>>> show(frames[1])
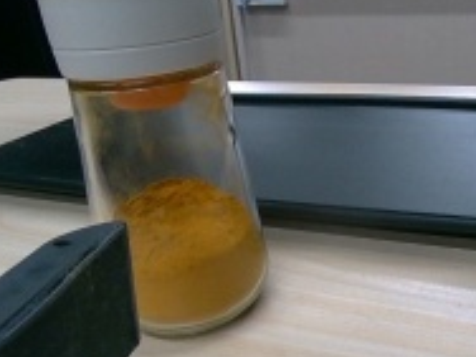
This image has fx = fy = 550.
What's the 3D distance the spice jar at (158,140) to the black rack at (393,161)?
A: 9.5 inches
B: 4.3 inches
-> A: 9.5 inches
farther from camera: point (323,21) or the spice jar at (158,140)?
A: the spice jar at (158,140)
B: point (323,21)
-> B: point (323,21)
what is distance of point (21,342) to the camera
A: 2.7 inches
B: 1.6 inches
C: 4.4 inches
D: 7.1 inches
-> A: 2.7 inches
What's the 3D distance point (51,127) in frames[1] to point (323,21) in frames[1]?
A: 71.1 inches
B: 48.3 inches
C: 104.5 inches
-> B: 48.3 inches
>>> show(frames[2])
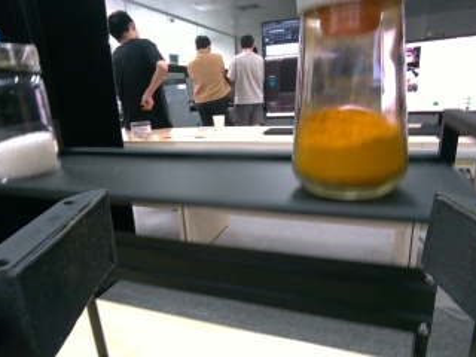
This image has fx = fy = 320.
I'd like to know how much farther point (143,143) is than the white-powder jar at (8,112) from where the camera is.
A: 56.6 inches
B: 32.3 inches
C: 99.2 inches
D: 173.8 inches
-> A: 56.6 inches
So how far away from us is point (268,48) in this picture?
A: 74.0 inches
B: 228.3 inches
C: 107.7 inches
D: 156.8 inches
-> D: 156.8 inches
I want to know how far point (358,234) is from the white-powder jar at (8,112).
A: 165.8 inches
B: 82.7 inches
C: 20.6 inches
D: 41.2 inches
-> B: 82.7 inches
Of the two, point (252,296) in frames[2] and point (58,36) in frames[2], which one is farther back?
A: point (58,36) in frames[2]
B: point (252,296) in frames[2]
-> A: point (58,36) in frames[2]
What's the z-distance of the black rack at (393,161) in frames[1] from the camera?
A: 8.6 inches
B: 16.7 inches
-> B: 16.7 inches
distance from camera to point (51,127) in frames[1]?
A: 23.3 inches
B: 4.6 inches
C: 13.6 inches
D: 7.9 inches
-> A: 23.3 inches
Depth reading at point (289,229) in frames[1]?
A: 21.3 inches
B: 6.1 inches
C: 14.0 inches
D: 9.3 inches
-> C: 14.0 inches
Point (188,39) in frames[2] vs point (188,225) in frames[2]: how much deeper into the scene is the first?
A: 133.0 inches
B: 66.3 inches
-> A: 133.0 inches
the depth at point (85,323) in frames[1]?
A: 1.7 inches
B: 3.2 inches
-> B: 3.2 inches
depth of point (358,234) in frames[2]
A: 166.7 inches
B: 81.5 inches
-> B: 81.5 inches
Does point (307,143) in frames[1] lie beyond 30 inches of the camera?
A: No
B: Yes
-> A: No
